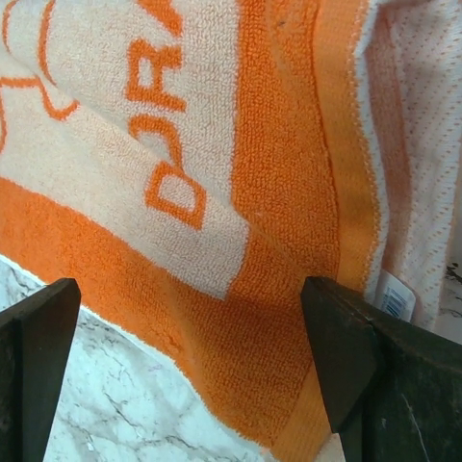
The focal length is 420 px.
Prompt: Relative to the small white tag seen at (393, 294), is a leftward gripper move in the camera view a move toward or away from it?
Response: away from

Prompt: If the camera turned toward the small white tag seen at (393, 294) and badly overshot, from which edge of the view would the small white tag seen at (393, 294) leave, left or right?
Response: left

